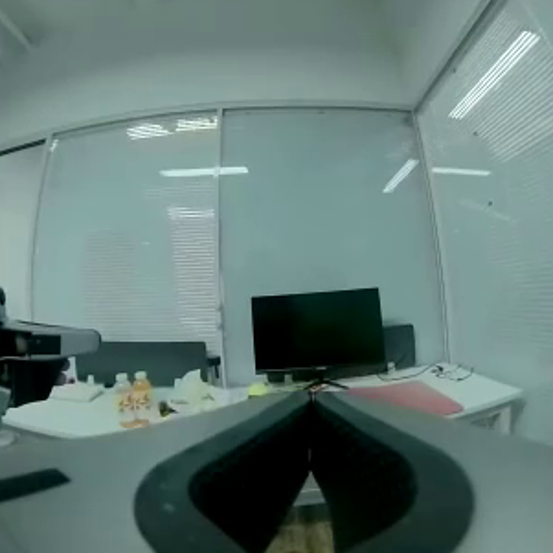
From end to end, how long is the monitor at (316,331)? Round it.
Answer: 2 ft
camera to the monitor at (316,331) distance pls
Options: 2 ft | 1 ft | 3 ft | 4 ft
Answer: 4 ft
